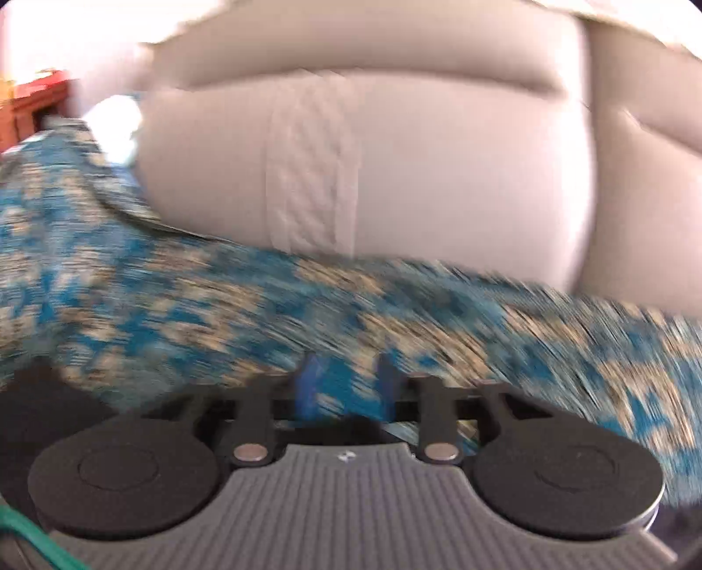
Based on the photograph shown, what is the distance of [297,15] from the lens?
301 mm

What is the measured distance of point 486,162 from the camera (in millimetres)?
293

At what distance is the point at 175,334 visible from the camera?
264 mm

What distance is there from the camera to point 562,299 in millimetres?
297

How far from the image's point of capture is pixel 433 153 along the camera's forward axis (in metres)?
0.301

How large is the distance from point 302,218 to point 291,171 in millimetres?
53

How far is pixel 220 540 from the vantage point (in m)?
0.033

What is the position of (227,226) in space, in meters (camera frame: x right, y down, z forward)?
(-0.154, -0.063, 0.390)

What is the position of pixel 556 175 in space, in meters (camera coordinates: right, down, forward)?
(0.216, -0.106, 0.281)

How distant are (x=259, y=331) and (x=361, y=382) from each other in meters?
0.102

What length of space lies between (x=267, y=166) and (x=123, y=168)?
0.269 meters

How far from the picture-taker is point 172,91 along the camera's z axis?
0.394 meters

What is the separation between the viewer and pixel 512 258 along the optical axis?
1.037 ft

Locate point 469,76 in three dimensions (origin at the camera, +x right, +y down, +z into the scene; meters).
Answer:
(0.133, -0.223, 0.298)

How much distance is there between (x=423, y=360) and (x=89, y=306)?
35.8 centimetres

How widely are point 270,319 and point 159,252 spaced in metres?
0.228

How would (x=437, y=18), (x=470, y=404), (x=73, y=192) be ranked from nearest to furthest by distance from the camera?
(x=470, y=404) < (x=437, y=18) < (x=73, y=192)

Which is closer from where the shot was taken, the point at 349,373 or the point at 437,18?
the point at 349,373

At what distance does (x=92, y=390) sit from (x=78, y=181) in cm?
33.1

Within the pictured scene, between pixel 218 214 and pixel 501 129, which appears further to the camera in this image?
pixel 218 214

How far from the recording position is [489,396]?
0.253 feet

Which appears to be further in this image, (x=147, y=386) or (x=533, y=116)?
(x=533, y=116)

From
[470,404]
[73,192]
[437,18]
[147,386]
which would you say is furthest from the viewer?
[73,192]
